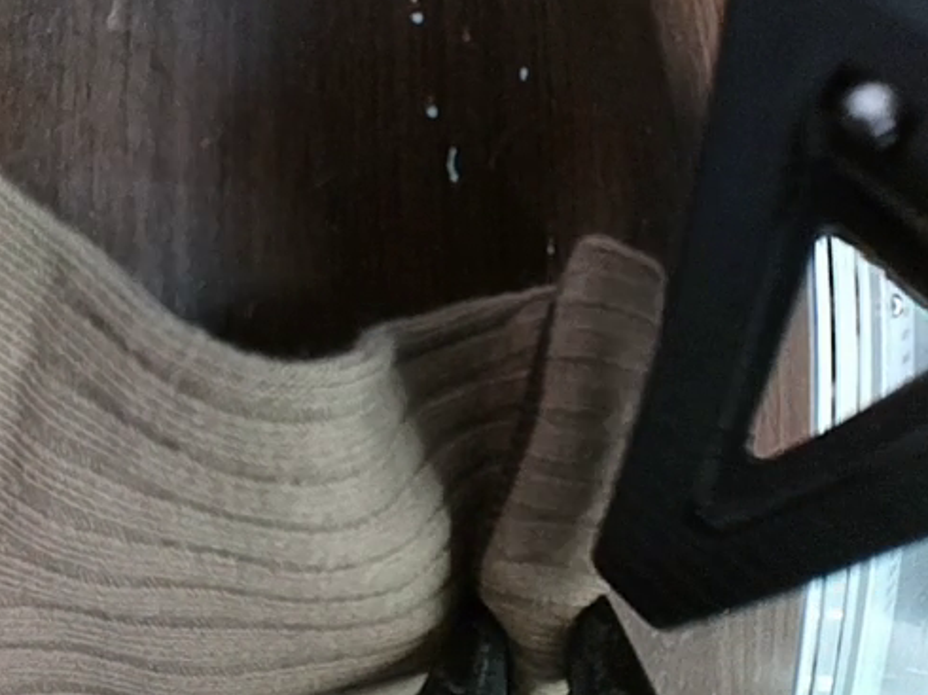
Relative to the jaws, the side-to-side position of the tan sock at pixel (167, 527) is 4.3 centimeters to the left.
